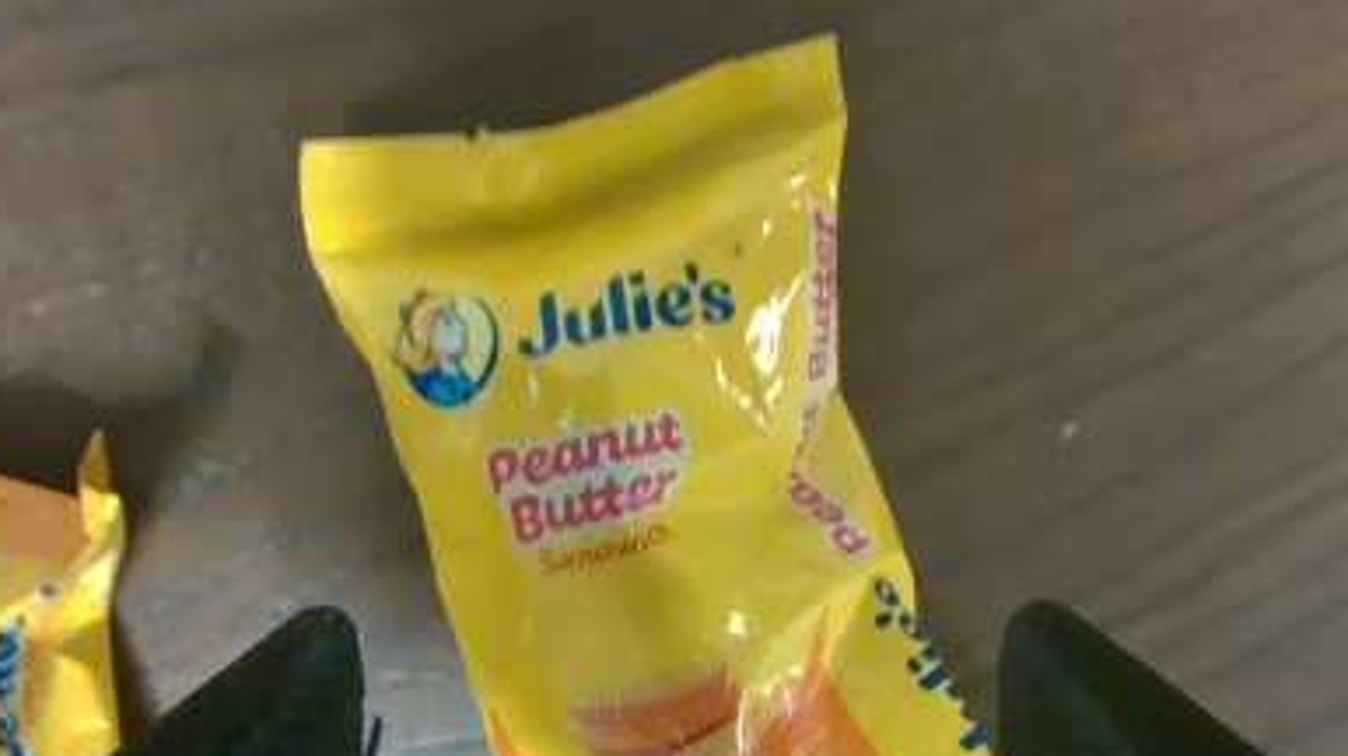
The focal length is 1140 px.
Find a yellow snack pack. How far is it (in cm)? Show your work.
Position in the image: (575, 267)
Edge pixels: (440, 573), (874, 476)
Size in the image = sqrt((874 - 440)^2 + (573 - 476)^2) = 445 px
Actual size ≈ 5.3 cm
Depth = focal length * actual size / size in the image = 1140 * 5.3 / 445 = 13.6 cm
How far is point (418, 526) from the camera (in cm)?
14.2
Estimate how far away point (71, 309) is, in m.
0.14
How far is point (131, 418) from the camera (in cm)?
14.0
